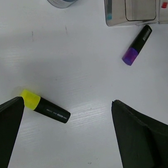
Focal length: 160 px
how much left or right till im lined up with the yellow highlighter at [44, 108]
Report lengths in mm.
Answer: Around 46 mm left.
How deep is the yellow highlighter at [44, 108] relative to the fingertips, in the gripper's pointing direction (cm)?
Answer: The yellow highlighter at [44, 108] is 6.8 cm ahead.
